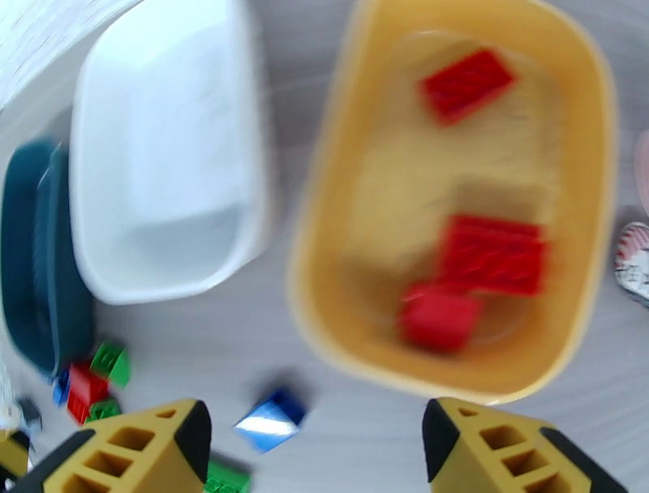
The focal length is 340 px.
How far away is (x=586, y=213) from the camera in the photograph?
0.150 meters

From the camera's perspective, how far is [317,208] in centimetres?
16.8

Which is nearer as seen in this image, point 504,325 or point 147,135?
point 504,325

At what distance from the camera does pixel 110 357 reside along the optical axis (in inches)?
10.63

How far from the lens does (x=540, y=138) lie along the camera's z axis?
7.57 inches

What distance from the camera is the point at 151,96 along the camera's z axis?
260mm

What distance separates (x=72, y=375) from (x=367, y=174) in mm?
356

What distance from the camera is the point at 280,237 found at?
24.0 cm

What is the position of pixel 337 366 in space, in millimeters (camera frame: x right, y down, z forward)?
(10, 82, 234)

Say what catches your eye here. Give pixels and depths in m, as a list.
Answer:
- yellow tub (406, 186): 0.216 m

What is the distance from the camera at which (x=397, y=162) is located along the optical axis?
217 mm

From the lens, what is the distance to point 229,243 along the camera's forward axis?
0.246 metres

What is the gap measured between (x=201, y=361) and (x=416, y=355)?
173mm

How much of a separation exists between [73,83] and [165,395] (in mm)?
391

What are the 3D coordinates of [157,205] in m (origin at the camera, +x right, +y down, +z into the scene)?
(-0.138, -0.037, 0.261)

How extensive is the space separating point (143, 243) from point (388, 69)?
23.6 cm

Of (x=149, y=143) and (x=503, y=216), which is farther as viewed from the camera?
(x=149, y=143)

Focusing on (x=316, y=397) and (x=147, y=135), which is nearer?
(x=316, y=397)
